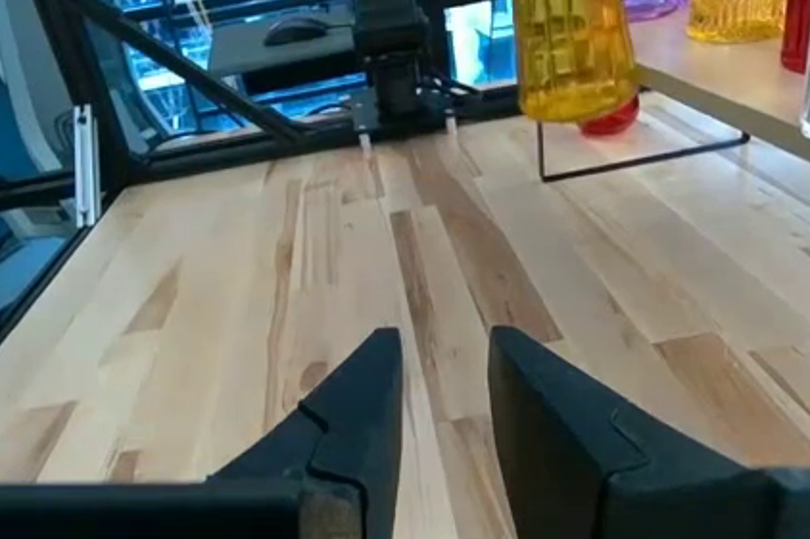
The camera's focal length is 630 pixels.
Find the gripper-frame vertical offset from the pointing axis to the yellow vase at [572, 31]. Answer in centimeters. The gripper should go 4.7 cm up.
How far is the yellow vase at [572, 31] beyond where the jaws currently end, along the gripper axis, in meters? 0.260 m ahead.
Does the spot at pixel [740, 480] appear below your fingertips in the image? Yes.
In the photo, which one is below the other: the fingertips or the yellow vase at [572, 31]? In the photo, the fingertips are below the yellow vase at [572, 31].
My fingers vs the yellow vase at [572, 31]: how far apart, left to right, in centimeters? I'd say 8.9 cm right.
